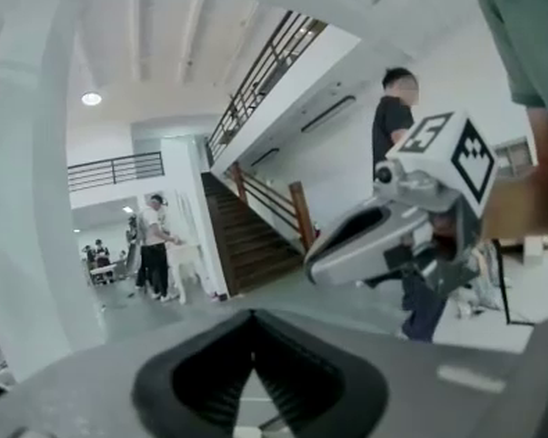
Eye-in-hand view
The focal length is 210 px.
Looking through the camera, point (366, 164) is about 3.5 m away.
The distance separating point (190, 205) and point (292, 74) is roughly 2.4 m.
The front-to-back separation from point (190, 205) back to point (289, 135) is 1.7 m.
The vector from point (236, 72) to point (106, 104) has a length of 4.5 m.
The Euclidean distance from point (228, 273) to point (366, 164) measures 2.9 m.
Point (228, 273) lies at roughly 2.6 m from the camera.
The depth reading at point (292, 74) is 2.7 m.
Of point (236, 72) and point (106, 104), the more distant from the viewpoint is point (236, 72).
